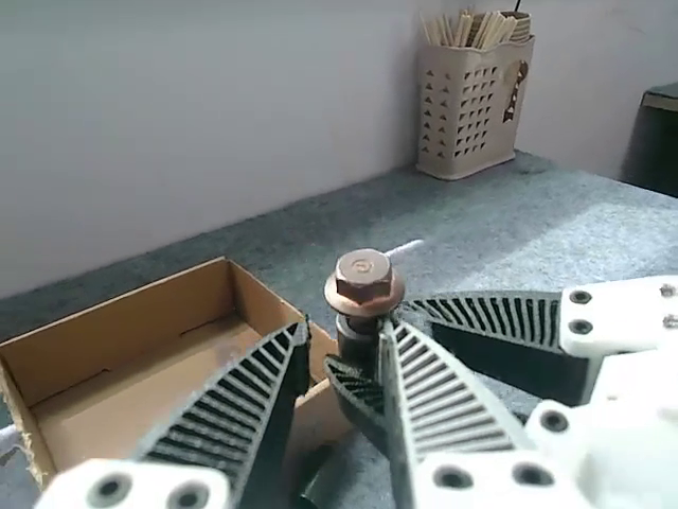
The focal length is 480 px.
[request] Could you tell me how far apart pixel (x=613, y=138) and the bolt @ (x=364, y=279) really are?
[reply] 101.5 cm
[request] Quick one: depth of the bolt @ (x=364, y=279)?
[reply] Its depth is about 12.3 cm.
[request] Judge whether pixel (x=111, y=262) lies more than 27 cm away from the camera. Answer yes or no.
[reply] Yes
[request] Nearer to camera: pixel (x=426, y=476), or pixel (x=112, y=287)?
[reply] Pixel (x=426, y=476) is in front.
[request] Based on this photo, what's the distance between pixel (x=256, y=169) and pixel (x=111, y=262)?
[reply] About 16.9 cm.
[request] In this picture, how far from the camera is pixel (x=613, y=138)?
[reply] Approximately 95.2 cm.
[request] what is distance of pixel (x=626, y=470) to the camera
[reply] Depth: 9.1 cm.
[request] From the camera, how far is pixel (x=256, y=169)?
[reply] It's about 50.6 cm away.
